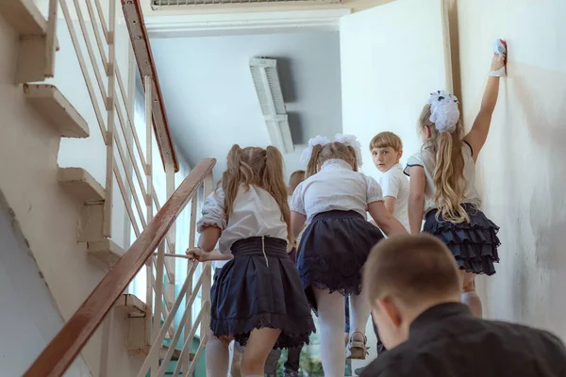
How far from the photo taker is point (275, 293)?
2568 mm

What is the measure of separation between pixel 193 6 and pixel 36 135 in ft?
10.6

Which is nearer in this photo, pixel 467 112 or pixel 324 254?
pixel 324 254

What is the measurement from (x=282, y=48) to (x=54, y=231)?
4613mm

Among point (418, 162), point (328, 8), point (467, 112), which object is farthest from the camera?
point (328, 8)

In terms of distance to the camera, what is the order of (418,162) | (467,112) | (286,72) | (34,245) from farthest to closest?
1. (286,72)
2. (467,112)
3. (418,162)
4. (34,245)

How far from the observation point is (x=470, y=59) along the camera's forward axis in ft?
13.7

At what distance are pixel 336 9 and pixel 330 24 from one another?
0.34 ft

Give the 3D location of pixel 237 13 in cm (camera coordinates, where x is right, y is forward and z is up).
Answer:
(-33, 510, 125)

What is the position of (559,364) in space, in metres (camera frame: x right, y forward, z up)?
(0.46, 1.17, -0.29)

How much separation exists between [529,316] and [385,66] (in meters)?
2.02

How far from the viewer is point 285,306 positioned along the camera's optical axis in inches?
101

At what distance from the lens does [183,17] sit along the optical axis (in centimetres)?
507

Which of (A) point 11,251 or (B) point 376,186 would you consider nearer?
(A) point 11,251

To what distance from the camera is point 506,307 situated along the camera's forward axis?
3490mm

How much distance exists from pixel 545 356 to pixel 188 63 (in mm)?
6015

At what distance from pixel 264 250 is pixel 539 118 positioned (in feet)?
4.19

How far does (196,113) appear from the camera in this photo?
8047 millimetres

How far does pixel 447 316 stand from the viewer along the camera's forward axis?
1.23 m

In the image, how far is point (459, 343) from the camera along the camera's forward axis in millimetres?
1155

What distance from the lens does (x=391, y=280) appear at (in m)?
1.30

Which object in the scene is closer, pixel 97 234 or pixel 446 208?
pixel 97 234

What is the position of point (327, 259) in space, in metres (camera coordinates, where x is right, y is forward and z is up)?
(0.19, 2.99, -0.30)
